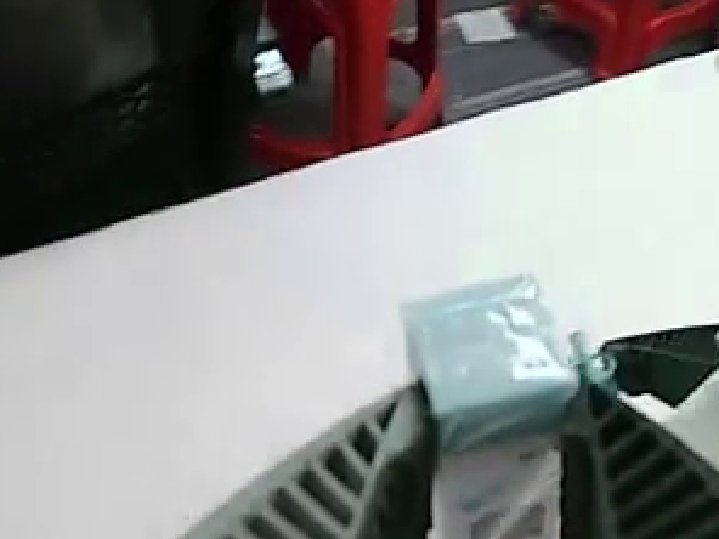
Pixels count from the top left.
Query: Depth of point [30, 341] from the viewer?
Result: About 22.5 in
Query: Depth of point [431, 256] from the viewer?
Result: About 24.2 in
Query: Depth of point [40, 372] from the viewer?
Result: About 22.0 in
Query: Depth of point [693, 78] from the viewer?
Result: About 29.6 in
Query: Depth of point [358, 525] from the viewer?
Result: About 4.2 in
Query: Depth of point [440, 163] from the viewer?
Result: About 26.6 in
